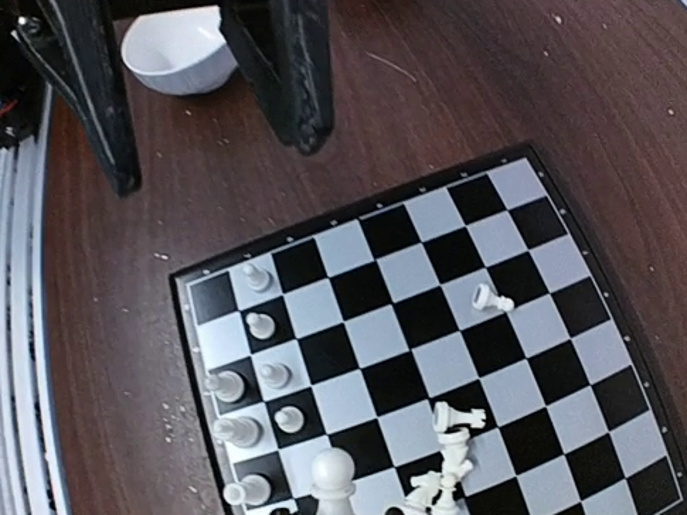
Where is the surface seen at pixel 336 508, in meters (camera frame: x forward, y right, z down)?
(0.080, -0.001, 0.046)

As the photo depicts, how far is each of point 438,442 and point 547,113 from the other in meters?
0.264

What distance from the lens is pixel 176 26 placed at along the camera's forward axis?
405 millimetres

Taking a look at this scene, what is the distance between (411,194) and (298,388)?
5.85 inches

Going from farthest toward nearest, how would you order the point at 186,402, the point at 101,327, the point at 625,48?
the point at 625,48 > the point at 101,327 > the point at 186,402

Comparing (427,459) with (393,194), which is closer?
(427,459)

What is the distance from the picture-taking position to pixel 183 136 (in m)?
0.401

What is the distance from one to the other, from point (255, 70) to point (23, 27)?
0.221 feet

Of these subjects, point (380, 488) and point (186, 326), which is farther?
point (186, 326)

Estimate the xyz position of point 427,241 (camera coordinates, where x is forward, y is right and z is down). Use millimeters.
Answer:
(310, 54, -11)

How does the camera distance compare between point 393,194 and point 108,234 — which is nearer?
point 393,194

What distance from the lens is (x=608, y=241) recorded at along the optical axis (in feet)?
1.006

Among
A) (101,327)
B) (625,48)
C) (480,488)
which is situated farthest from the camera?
(625,48)

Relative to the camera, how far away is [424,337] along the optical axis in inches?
11.28

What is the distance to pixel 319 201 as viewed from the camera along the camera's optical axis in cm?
35.3

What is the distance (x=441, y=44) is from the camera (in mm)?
397

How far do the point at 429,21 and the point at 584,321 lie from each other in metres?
0.302

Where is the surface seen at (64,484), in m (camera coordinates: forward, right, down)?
(0.298, -0.214, 0.174)

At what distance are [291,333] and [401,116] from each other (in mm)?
192

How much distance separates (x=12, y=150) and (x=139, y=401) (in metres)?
0.345

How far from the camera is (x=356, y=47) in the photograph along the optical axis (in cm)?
40.9

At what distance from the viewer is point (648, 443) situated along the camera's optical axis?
0.780ft

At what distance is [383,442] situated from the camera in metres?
0.267
